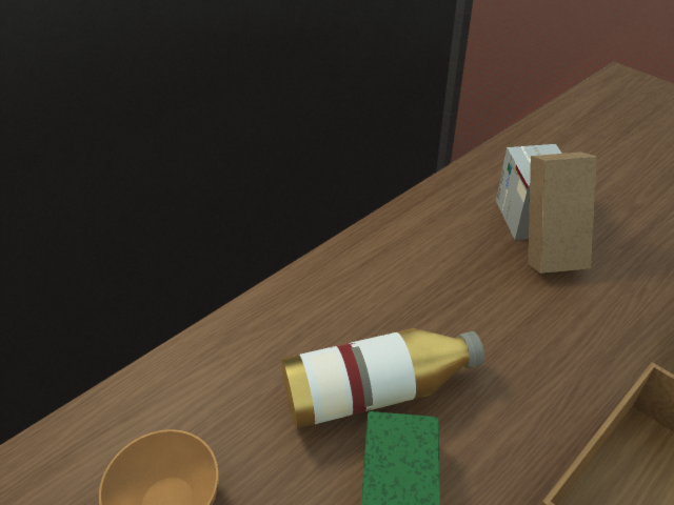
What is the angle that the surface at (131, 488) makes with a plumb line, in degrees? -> 49
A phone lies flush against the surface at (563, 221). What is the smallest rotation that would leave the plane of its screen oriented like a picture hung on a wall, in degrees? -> 27
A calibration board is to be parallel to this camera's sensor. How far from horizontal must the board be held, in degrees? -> 47
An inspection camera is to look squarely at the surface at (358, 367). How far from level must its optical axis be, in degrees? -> 69
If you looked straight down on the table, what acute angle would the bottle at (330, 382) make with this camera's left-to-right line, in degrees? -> 16
